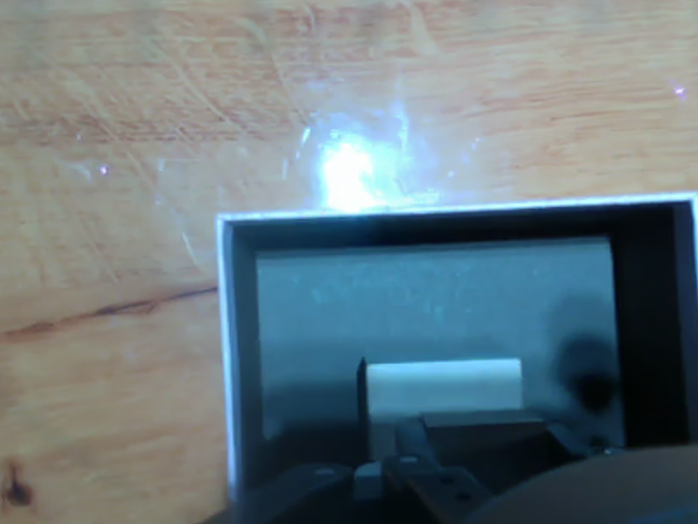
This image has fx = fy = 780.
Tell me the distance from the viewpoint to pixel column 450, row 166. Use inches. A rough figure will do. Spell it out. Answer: twelve inches
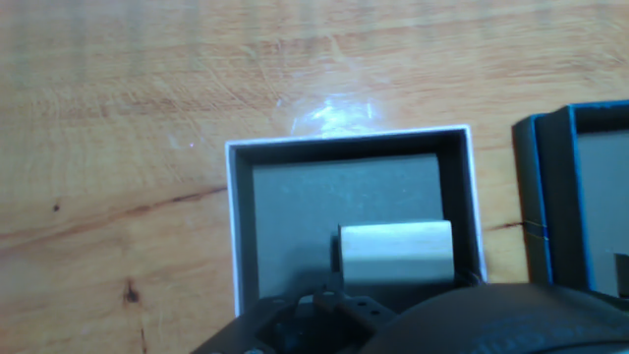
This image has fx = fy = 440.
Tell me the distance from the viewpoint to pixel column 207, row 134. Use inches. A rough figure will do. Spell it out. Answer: thirteen inches
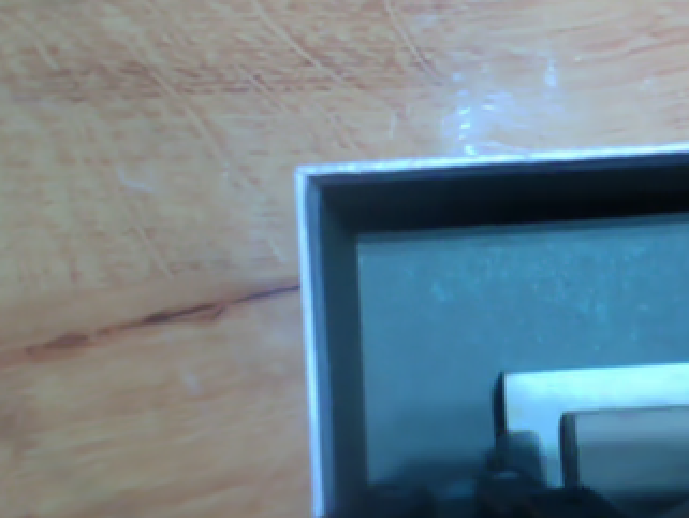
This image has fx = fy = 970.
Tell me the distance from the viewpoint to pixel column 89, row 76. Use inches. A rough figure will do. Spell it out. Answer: twelve inches
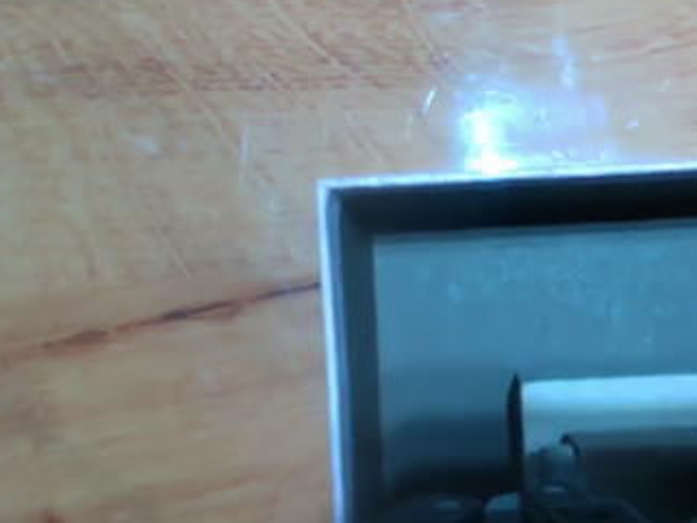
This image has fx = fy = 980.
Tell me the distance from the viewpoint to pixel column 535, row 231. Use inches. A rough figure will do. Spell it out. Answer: eleven inches
